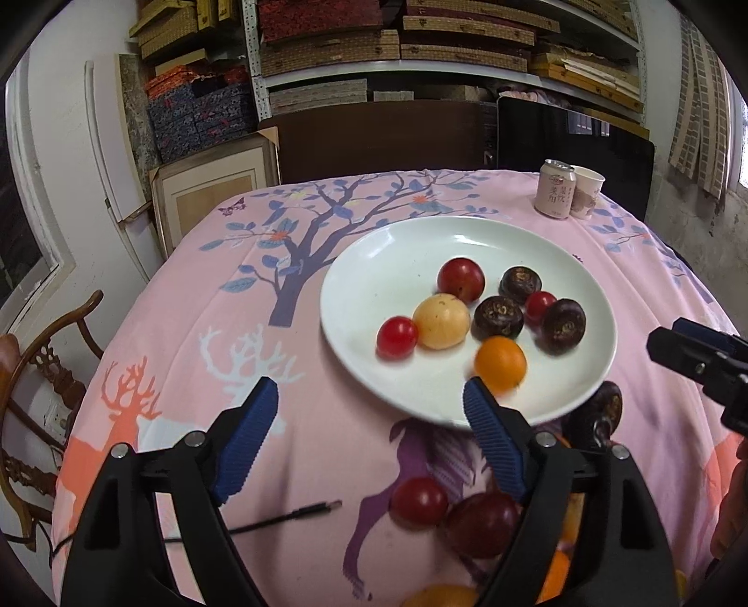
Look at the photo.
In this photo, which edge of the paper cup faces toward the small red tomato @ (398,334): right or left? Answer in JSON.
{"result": "left"}
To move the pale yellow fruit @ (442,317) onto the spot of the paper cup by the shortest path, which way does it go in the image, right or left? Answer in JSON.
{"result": "right"}
